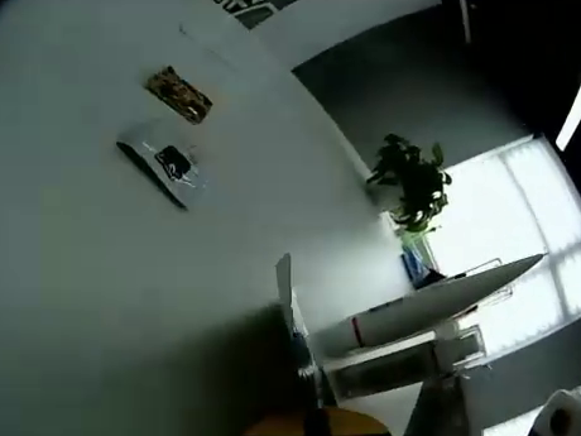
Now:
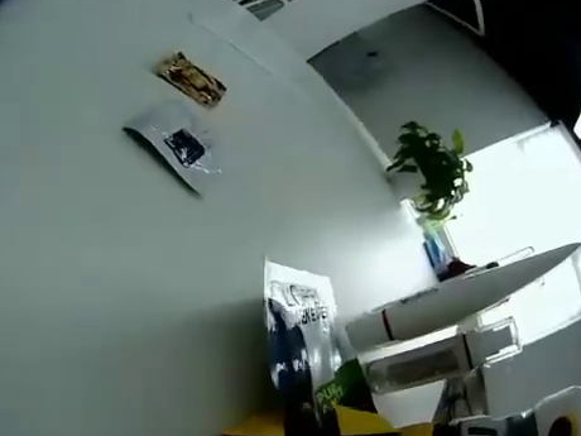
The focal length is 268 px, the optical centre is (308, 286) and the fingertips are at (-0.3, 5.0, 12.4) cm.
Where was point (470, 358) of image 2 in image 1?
[437, 364]
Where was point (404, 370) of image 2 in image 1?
[374, 376]
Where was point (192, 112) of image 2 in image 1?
[180, 128]
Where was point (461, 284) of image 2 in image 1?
[428, 294]
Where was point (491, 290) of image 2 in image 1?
[455, 297]
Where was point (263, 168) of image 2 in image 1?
[245, 183]
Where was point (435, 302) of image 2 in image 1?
[402, 311]
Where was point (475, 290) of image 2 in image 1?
[441, 299]
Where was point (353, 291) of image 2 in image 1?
[332, 300]
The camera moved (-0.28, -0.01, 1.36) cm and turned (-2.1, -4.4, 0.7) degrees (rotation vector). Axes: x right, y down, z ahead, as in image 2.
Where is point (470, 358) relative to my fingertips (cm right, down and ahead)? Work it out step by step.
In image 1: (437, 364)
Lens distortion: too large to triangulate
Estimated depth ~ 15.8 cm
Right of the camera ~ 11.4 cm
Down from the camera ~ 5.0 cm
Offset = (right, down, depth) - fingertips = (11.4, 5.0, 15.8) - (-0.3, 5.0, 12.4) = (11.7, 0.0, 3.4) cm
Between the fingers? no
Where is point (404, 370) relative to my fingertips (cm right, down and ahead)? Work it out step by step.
In image 1: (374, 376)
Lens distortion: small
With the camera's turn undone = (374, 376) rotated by (2.1, 4.4, -0.7) degrees = (396, 366)
Parallax in x = 396 - 404 = -8 px, too small to triangulate
Estimated depth ~ 18.5 cm
Right of the camera ~ 7.3 cm
Down from the camera ~ 6.3 cm
Offset = (right, down, depth) - fingertips = (7.3, 6.3, 18.5) - (-0.3, 5.0, 12.4) = (7.6, 1.3, 6.1) cm
Between the fingers? no
